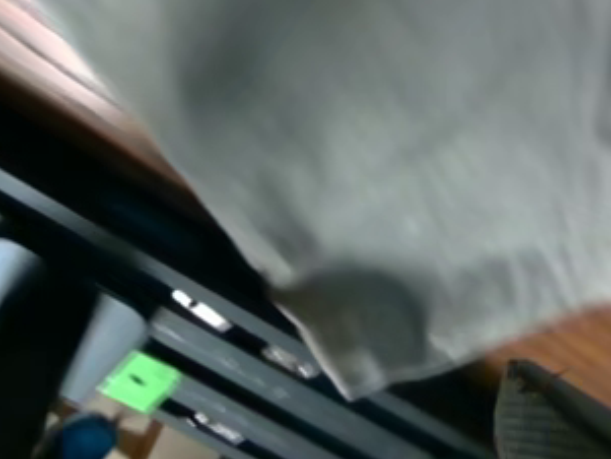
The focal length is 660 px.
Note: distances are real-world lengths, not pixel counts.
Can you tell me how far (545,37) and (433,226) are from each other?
4.9 centimetres

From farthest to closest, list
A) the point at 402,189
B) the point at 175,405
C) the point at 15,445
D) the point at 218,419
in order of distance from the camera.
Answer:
the point at 175,405
the point at 402,189
the point at 15,445
the point at 218,419

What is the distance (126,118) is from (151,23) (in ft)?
0.082

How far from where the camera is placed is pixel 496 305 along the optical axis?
16.9 cm

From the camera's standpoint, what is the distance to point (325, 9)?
0.125 metres

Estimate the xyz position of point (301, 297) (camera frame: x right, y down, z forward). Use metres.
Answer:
(-0.002, 0.016, 0.162)

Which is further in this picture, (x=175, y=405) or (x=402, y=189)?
(x=175, y=405)

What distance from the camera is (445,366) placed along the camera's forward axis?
17.2cm

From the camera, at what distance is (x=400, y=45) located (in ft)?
0.423

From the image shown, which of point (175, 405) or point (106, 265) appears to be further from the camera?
point (175, 405)

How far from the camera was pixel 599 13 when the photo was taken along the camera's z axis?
12.3cm

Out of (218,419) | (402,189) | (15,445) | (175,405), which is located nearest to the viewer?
(218,419)

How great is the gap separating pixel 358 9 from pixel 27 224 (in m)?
0.087

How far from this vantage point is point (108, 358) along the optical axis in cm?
16.5

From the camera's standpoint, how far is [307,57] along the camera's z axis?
132mm

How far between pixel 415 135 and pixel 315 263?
0.041 metres

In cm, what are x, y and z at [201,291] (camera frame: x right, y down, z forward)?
(-2.4, 1.4, 15.3)

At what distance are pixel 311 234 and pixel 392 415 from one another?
5.6 cm

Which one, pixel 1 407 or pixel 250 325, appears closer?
pixel 1 407

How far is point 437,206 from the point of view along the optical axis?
154mm

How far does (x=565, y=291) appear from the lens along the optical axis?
6.53 inches

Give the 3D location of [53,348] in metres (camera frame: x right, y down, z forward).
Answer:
(-0.058, 0.027, 0.148)

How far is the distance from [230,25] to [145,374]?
9.8 cm
